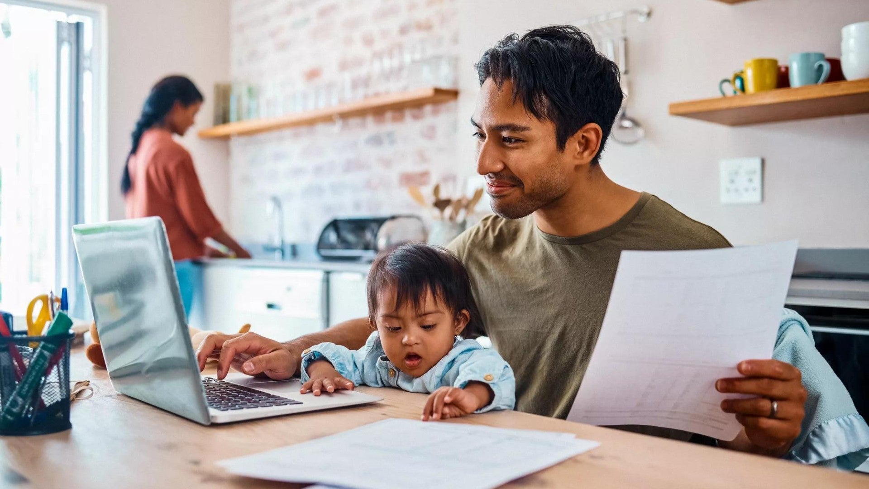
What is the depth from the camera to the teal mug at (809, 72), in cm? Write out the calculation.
Edge pixels: (788, 69), (830, 69)
Physical size across the line of sight ≈ 11.6 cm
Size in pixels = 830 - 788 = 42 px
Focal length ≈ 780 px
Distance = focal length × physical size / size in pixels = 780 × 11.6 / 42 = 215.4 cm
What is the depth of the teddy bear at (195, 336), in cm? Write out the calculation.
Edge pixels: (89, 329), (250, 330)
Physical size across the line of sight ≈ 28.6 cm
Size in pixels = √((250 - 89)² + (330 - 329)²) = 161 px
Distance = focal length × physical size / size in pixels = 780 × 28.6 / 161 = 138.6 cm
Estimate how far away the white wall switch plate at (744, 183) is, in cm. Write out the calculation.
Edge pixels: (741, 157), (741, 204)
Physical size across the line of sight ≈ 15.4 cm
Size in pixels = 204 - 157 = 47 px
Distance = focal length × physical size / size in pixels = 780 × 15.4 / 47 = 255.6 cm
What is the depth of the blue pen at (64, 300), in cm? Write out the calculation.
Edge pixels: (64, 287), (64, 312)
Physical size across the line of sight ≈ 3.3 cm
Size in pixels = 312 - 287 = 25 px
Distance = focal length × physical size / size in pixels = 780 × 3.3 / 25 = 103.0 cm
